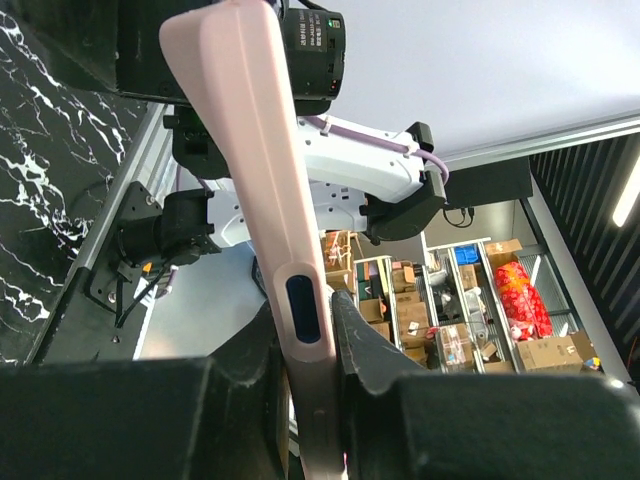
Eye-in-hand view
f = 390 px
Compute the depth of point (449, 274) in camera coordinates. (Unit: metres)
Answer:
4.35
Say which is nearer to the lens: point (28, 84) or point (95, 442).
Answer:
point (95, 442)
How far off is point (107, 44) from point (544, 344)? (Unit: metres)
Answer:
4.19
